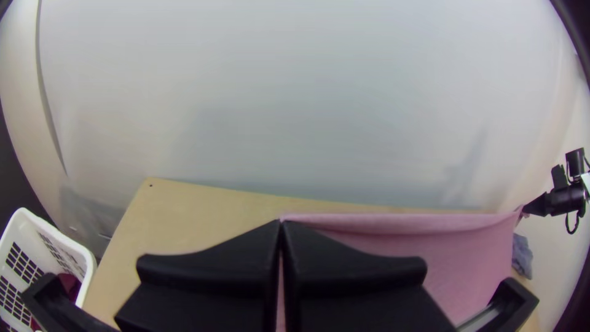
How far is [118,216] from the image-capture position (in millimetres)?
506

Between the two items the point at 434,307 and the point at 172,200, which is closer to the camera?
the point at 434,307

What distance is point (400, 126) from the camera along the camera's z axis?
0.380m

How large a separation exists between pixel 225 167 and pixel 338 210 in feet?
0.829

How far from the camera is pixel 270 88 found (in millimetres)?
333

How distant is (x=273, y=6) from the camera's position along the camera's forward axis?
24.5cm

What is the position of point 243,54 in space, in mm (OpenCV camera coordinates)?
(-57, -181, 294)

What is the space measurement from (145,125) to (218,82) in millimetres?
178

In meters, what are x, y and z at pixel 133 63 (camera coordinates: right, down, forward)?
(-0.259, -0.190, 0.274)

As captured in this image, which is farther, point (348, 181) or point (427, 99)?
point (348, 181)

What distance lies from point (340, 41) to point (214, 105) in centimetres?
23.8

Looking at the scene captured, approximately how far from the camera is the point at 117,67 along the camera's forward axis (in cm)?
27.2

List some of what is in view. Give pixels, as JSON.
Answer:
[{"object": "white laundry basket", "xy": [57, 234]}]

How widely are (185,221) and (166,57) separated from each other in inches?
11.44

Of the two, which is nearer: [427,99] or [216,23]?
[216,23]

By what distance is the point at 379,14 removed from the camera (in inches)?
9.67

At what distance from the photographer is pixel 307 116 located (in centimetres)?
36.6

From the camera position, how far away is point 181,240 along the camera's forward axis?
32.1cm
